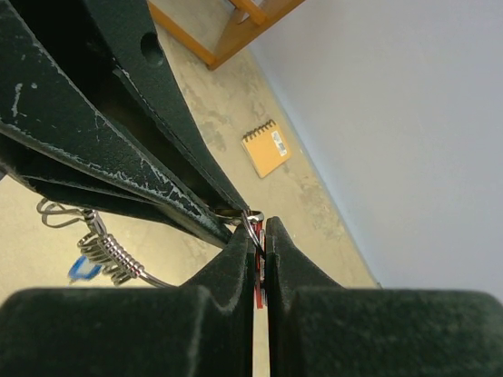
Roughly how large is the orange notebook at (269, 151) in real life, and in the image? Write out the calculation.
Real size ≈ 8.5 cm
Opposite edges: (256, 128), (277, 166)
Apparent size = sqrt((277 - 256)^2 + (166 - 128)^2) = 43 px
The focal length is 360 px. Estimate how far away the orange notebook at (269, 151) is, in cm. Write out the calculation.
Distance from the camera = focal length * real size / apparent size = 360 * 8.5 / 43 = 71.2 cm
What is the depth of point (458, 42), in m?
0.540
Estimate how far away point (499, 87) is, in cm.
53.8
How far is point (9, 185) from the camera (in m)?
0.410
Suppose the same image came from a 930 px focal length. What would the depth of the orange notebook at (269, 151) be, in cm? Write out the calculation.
Distance from the camera = focal length * real size / apparent size = 930 * 8.5 / 43 = 183.8 cm
